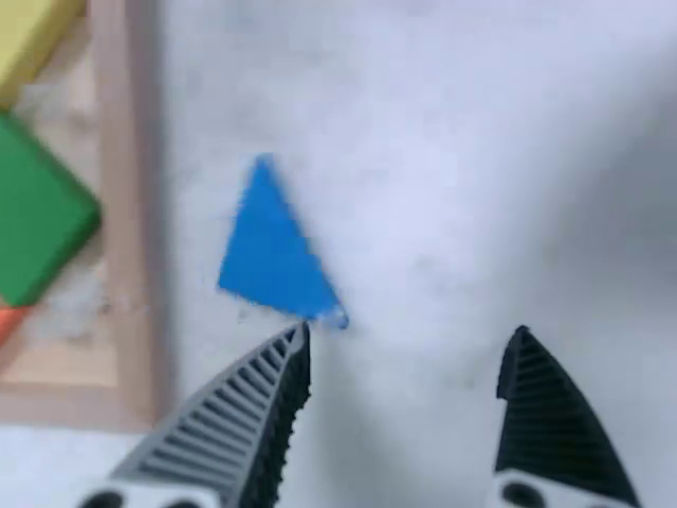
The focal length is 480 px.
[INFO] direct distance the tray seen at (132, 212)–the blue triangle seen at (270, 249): 4 centimeters.
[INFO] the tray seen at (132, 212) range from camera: 12 centimeters.
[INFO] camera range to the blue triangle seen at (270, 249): 12 centimeters.
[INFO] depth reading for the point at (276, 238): 12 centimeters.
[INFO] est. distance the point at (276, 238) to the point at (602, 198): 8 centimeters.
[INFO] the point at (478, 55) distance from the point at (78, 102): 10 centimeters.
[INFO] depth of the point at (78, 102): 12 centimeters.
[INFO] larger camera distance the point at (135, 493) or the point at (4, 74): The point at (4, 74).
